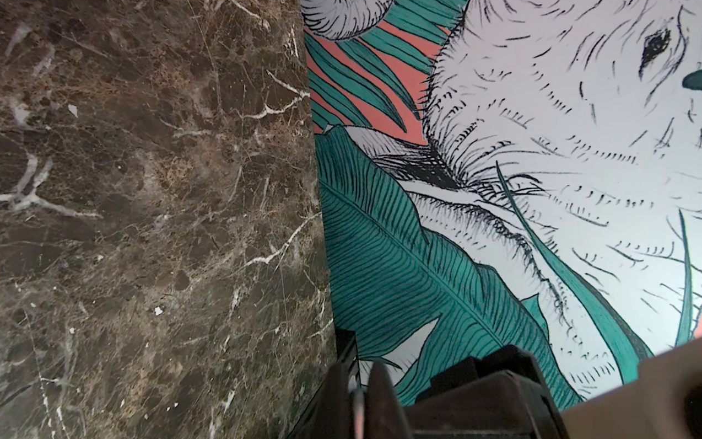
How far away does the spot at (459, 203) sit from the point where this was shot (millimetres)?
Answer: 598 mm.
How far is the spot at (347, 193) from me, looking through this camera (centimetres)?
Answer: 66.4 cm.
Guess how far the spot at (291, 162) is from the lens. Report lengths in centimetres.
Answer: 51.3 cm.
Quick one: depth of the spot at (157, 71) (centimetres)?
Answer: 30.5 cm.
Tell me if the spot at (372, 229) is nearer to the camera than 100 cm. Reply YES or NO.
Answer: YES.
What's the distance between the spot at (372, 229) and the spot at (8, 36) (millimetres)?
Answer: 524 mm.
